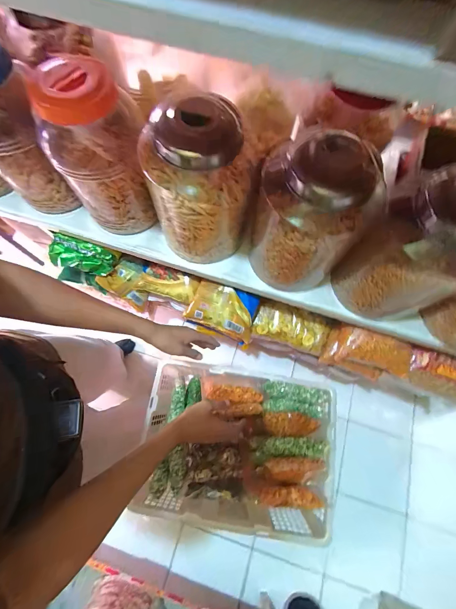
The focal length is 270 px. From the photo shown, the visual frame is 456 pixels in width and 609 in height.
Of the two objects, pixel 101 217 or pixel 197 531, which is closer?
pixel 101 217

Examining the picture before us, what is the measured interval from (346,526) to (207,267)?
1.227 metres

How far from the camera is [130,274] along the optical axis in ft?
3.039

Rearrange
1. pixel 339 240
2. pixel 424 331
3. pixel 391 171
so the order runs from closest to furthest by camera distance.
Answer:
pixel 339 240, pixel 424 331, pixel 391 171

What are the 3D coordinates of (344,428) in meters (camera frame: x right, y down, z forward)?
(0.553, 0.589, 1.260)

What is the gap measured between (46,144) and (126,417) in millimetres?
726

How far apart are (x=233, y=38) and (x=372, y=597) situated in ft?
5.181

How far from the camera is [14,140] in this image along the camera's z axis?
24.95 inches

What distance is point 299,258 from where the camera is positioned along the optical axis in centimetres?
61.1

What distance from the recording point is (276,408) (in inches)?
25.50

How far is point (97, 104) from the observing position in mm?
510

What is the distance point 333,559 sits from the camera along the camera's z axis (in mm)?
1057

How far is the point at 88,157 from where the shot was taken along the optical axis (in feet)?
2.224

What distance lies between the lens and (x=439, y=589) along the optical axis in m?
1.007

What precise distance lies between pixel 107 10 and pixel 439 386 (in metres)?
1.089

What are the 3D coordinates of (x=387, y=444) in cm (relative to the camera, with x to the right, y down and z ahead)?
(70.0, 61.2, 116.7)

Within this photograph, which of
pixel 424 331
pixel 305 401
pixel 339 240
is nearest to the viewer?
pixel 339 240

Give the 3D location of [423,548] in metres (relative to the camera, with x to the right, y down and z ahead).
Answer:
(0.829, 1.034, 1.127)

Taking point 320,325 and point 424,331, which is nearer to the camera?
point 424,331

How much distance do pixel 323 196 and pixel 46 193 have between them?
0.766m

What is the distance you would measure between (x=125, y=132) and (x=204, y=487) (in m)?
0.912

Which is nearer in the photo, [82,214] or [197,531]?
[82,214]

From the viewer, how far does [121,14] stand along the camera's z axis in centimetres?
25.3
